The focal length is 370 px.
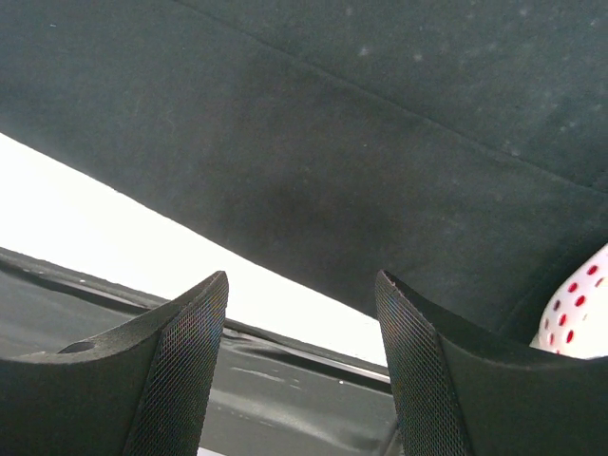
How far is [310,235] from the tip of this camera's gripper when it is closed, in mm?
59

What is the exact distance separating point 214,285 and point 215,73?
4.28 inches

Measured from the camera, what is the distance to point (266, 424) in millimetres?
281

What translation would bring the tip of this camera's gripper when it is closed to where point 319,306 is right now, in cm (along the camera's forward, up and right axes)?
(7.5, -2.5, 1.1)

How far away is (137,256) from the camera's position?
237 millimetres

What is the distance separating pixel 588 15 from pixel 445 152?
70 mm

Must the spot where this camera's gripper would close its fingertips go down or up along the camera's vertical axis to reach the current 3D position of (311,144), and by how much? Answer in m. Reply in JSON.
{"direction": "up", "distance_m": 0.062}

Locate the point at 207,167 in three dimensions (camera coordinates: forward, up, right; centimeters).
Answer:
(20.1, 3.5, -5.2)

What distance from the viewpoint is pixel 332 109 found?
0.175m

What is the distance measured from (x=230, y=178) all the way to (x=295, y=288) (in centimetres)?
7.5

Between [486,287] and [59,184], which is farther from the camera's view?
[59,184]

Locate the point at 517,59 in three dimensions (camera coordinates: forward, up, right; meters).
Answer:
(0.151, 0.071, 0.087)

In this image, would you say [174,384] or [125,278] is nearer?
[174,384]

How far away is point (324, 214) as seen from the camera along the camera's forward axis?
7.81 inches

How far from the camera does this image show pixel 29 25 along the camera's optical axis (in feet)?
0.615

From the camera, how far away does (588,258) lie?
0.177 meters

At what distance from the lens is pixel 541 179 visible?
16.9 cm

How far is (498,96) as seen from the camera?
158 mm

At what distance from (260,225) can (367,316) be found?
0.270ft

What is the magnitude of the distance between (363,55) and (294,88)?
0.034 m

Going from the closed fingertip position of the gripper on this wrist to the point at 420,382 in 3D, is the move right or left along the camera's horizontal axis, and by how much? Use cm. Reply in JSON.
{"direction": "right", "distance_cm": 3.0}

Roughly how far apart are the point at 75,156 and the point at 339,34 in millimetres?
164

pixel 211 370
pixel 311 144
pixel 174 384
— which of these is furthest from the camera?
pixel 311 144

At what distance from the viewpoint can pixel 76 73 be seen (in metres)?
0.193

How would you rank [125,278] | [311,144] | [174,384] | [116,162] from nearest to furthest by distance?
[174,384]
[311,144]
[116,162]
[125,278]

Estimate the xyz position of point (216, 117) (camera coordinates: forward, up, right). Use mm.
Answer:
(188, 58, -45)

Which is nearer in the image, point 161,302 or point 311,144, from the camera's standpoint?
point 311,144
